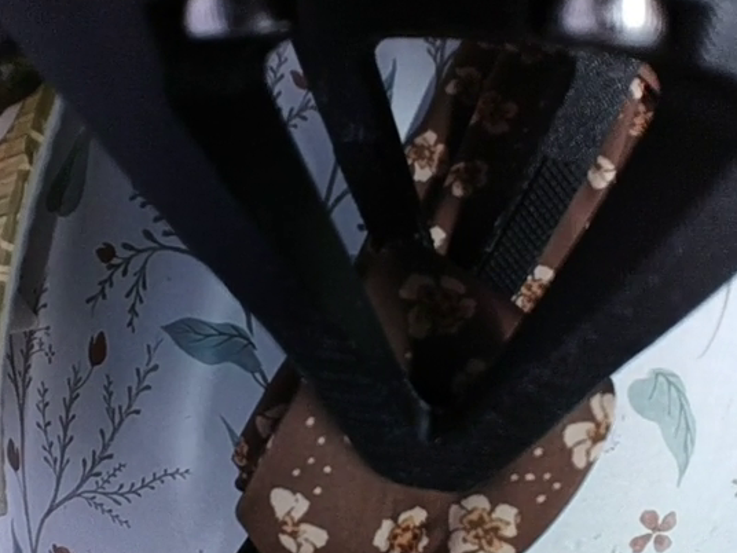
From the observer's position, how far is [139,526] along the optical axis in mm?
110

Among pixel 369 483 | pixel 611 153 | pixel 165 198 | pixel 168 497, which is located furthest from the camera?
pixel 168 497

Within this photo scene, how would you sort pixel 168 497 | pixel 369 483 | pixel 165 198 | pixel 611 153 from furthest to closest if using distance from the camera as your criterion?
1. pixel 168 497
2. pixel 611 153
3. pixel 369 483
4. pixel 165 198

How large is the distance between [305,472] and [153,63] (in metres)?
0.061

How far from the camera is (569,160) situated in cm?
7.2

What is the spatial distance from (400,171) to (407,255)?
0.017 meters

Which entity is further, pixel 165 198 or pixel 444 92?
pixel 444 92

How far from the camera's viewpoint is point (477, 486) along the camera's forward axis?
0.209 ft

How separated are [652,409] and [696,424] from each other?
13 millimetres

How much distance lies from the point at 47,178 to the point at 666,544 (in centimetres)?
20.8

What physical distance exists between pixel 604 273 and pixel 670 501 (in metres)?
0.088

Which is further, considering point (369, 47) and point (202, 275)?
point (202, 275)

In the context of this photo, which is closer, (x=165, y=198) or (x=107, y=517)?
(x=165, y=198)

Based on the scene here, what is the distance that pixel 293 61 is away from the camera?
0.115 meters

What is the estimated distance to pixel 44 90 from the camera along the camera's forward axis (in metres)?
0.088

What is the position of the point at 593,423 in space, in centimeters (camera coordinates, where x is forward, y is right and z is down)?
(6.2, 3.4, 2.2)

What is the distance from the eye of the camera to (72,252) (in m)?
0.123

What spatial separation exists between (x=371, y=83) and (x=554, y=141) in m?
0.032

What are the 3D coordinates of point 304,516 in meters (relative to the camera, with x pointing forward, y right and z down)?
(0.066, -0.010, 0.038)

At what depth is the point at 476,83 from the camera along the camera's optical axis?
0.323ft

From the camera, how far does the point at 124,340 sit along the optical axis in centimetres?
11.6

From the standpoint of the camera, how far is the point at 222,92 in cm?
3.3

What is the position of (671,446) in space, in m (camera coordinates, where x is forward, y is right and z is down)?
(0.087, 0.069, 0.038)
